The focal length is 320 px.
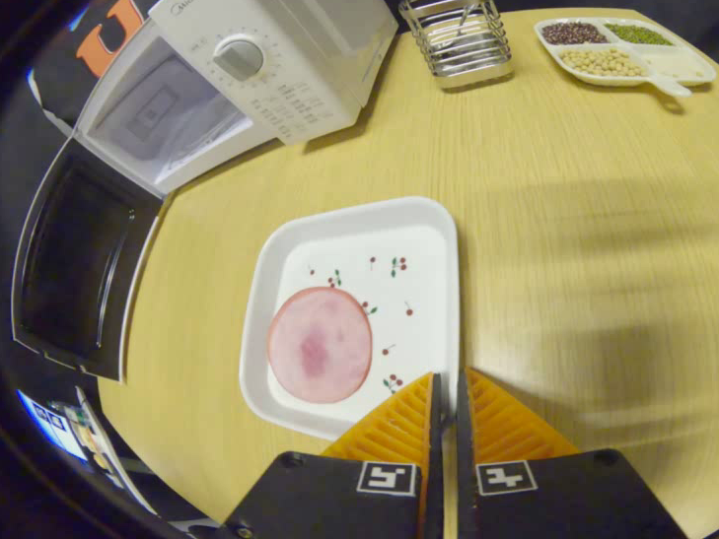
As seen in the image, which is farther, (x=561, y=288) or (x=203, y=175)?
(x=203, y=175)

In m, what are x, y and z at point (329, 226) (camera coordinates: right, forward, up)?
(-0.021, 0.217, 0.033)

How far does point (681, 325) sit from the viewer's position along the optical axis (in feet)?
0.303

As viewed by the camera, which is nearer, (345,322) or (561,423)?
(561,423)

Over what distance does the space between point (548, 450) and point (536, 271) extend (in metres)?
0.107

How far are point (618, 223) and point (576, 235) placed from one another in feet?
0.092

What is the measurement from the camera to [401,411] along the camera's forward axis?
0.114m

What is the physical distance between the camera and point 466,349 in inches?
6.01

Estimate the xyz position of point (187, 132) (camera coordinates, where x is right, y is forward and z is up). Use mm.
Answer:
(-282, 391, 225)

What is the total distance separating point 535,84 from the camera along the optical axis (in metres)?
0.197

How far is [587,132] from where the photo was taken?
0.156 meters

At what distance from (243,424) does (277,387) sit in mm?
65

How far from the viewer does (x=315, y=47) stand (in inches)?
7.52

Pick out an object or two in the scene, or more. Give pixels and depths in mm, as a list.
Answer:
- square white plate (416, 233): 191 mm
- round pink slice (320, 344): 193 mm
- wood-grain table (643, 218): 120 mm

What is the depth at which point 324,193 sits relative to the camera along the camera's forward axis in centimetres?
25.9

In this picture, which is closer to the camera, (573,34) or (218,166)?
(573,34)

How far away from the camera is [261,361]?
21.0cm

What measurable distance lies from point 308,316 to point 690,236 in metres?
0.243
